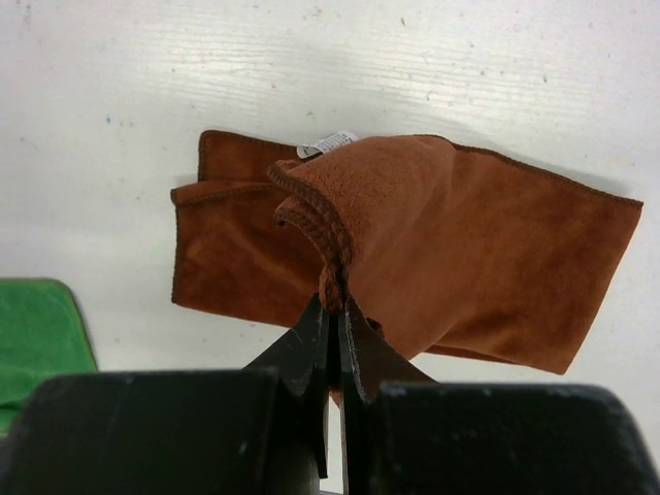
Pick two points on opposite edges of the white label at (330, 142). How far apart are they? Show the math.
Real size ≈ 4.4 cm
Opposite edges: (298, 154), (353, 134)
Size in the image = sqrt((353 - 298)^2 + (154 - 134)^2) = 59 px
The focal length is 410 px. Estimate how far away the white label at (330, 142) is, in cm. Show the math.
Distance = focal length * real size / size in the image = 410 * 4.4 / 59 = 30.6 cm
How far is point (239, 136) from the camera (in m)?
0.31
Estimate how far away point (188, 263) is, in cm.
34.3
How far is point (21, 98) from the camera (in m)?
0.31
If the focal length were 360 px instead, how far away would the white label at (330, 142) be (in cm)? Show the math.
Distance = focal length * real size / size in the image = 360 * 4.4 / 59 = 26.8 cm
